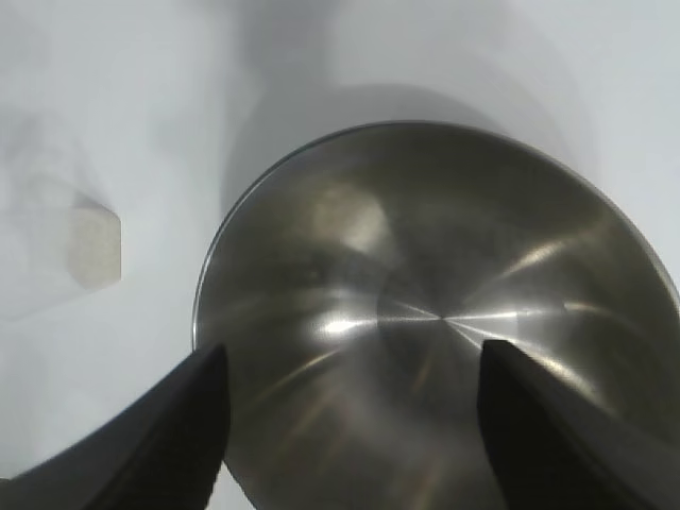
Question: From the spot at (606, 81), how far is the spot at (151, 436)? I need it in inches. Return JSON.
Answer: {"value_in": 10.7}

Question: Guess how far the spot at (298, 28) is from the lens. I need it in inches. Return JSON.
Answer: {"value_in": 12.5}

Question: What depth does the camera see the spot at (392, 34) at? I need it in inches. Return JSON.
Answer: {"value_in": 12.0}

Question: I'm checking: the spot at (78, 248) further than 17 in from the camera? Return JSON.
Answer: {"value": false}

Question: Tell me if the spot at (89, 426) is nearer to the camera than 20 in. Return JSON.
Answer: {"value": true}

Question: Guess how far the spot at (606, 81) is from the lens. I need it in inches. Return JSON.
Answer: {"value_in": 10.8}

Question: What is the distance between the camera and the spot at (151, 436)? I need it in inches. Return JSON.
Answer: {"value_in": 3.2}

